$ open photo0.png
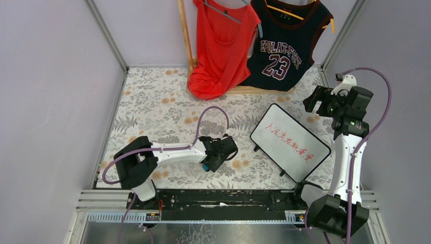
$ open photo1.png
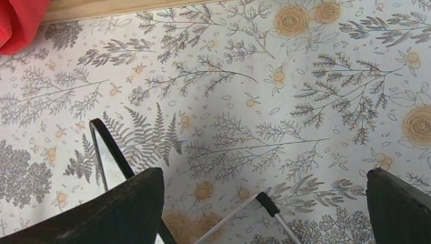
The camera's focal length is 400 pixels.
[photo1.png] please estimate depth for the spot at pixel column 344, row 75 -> 0.39 metres.
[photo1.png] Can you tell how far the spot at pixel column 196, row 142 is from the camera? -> 0.44 metres.
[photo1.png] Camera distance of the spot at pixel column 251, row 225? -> 0.39 metres.
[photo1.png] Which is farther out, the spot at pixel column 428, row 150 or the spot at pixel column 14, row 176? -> The spot at pixel column 14, row 176.
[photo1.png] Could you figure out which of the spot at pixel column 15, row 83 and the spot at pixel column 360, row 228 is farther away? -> The spot at pixel column 15, row 83.
